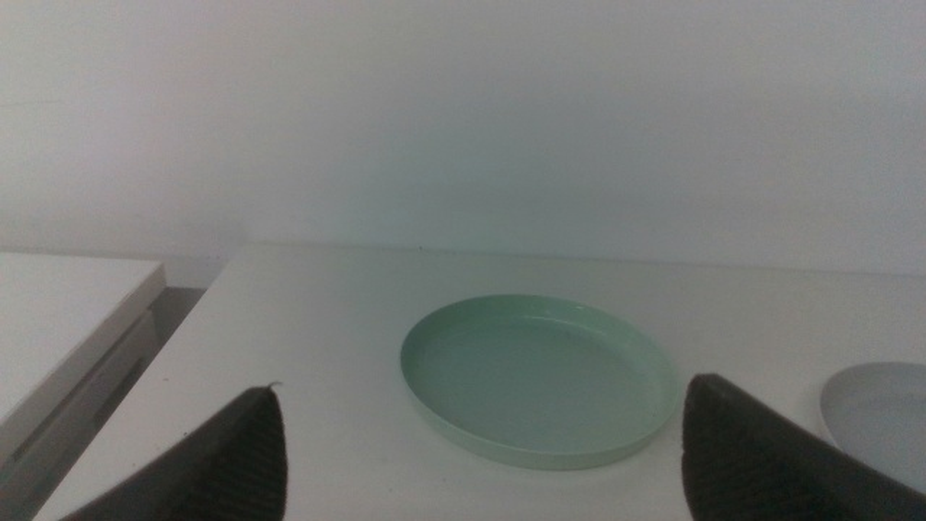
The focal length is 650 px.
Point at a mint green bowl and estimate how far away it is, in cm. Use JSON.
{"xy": [538, 379], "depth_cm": 46.6}
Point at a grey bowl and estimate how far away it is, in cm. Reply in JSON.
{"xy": [876, 413], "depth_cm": 44.6}
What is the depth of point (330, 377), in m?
0.459
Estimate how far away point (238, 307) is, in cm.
53.9
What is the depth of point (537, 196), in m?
0.634
